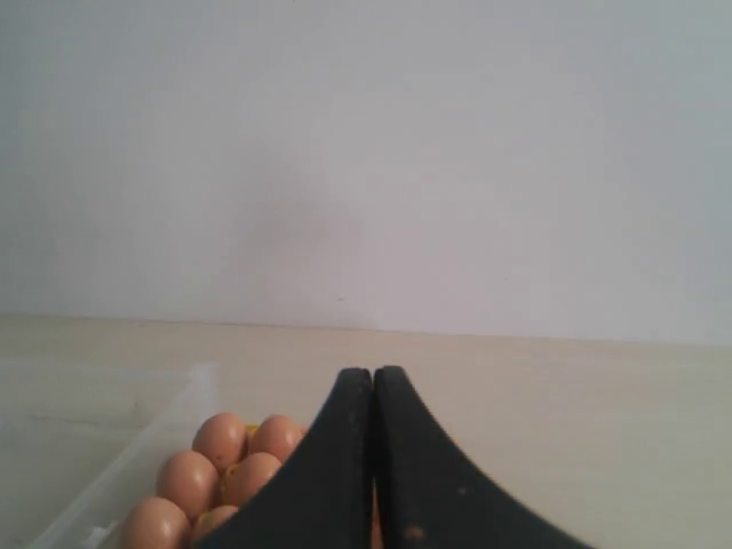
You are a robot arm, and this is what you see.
Query: how far away is point (200, 198) from the camera in this shot
(Unit: centimetres)
Result: 70.0 centimetres.
Query: depth from camera for point (378, 277)
(Unit: centimetres)
Result: 71.1 centimetres.
Query: How far does point (348, 249) lie from the point of view of this shot? (Unit: centimetres)
Result: 70.2 centimetres.
